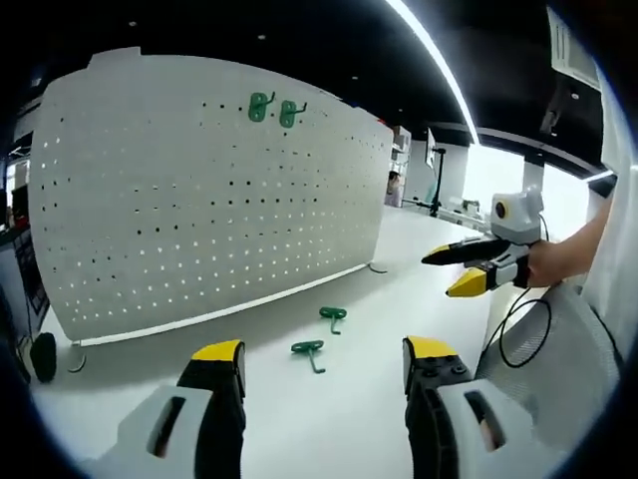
Estimate depth: the pegboard at (x=199, y=190). (Unit: meters)
0.228 m
Estimate depth: the point at (x=336, y=193). (Unit: meters)
0.399 m
Estimate depth: the point at (x=442, y=98). (Unit: meters)
2.686 m
Estimate depth: the point at (x=160, y=125). (Unit: meters)
0.161 m
Estimate depth: the point at (x=414, y=73). (Unit: meters)
2.187 m
